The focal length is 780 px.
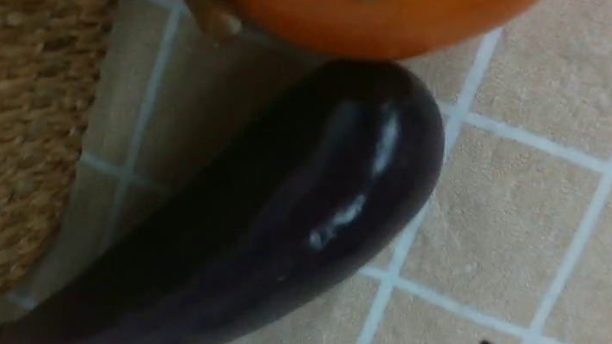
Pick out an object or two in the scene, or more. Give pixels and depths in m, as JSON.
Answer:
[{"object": "eggplant", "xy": [231, 243], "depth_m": 0.164}]

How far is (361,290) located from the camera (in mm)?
216

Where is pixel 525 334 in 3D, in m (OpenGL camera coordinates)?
(0.058, -0.043, -0.210)

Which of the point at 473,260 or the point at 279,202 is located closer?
the point at 279,202

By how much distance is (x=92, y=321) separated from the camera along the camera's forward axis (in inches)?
6.97

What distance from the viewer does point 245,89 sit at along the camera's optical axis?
21.1cm

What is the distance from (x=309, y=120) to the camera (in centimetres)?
16.1

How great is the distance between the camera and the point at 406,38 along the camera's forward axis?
15.2 cm

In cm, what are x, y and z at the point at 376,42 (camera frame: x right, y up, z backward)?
(1.3, 2.5, -15.4)

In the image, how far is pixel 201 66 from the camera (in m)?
0.213

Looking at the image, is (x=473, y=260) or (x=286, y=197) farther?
(x=473, y=260)

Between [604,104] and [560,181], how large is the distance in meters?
0.021

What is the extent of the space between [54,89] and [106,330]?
5.7 cm

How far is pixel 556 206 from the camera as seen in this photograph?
8.05 inches

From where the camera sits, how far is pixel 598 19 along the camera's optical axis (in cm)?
19.8

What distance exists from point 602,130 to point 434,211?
0.045m
